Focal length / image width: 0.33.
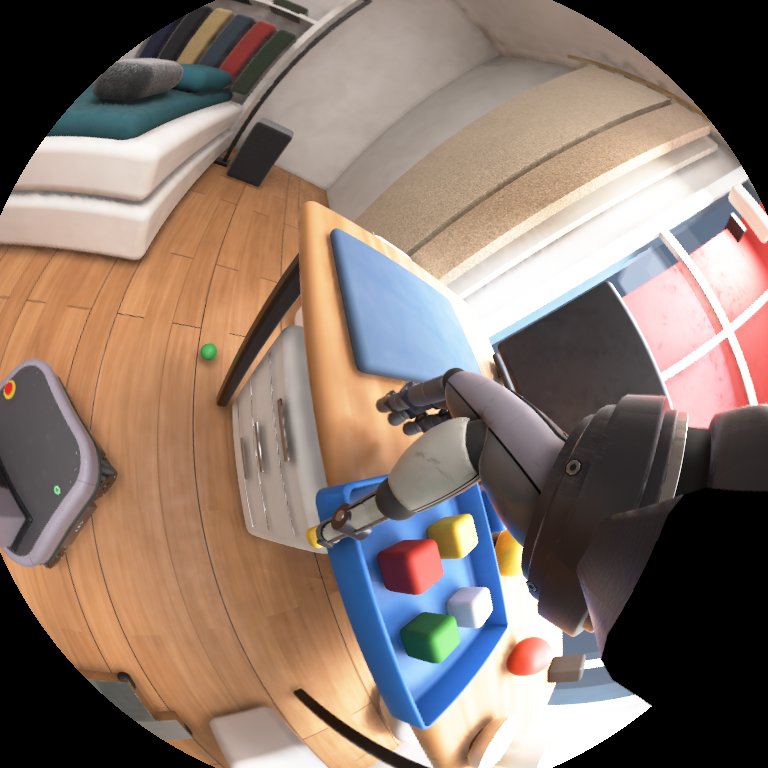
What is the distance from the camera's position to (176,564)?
1.413 feet

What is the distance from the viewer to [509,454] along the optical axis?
0.201 feet

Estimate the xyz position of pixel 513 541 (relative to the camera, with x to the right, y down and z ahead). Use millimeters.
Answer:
(154, 188, 233)

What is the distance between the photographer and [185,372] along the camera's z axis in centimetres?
71.9

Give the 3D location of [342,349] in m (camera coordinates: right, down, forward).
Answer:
(-0.037, -0.031, 0.224)

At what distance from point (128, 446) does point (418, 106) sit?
3327mm

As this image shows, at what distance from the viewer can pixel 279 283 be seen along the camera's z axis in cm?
41.6

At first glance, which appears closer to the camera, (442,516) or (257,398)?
(442,516)

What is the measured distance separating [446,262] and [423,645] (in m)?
1.046

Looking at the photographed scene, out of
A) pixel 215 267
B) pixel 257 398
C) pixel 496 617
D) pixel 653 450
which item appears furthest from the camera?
pixel 215 267

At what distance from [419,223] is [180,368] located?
1.176 m

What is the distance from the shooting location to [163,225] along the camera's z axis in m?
0.767

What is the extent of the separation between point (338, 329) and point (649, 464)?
0.771 ft

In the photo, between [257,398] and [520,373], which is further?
[257,398]

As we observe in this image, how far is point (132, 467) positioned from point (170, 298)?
681 mm

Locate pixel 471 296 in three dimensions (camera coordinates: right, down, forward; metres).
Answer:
(0.385, -0.385, 1.022)

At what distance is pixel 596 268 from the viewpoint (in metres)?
0.588

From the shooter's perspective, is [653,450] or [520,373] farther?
[520,373]

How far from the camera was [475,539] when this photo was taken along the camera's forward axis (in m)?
0.180

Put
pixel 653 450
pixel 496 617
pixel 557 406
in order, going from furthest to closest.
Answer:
pixel 557 406 → pixel 496 617 → pixel 653 450

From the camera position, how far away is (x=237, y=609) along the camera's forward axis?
0.478 meters

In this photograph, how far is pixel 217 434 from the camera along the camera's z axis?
0.733 metres

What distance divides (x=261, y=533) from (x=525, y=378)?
0.741 meters
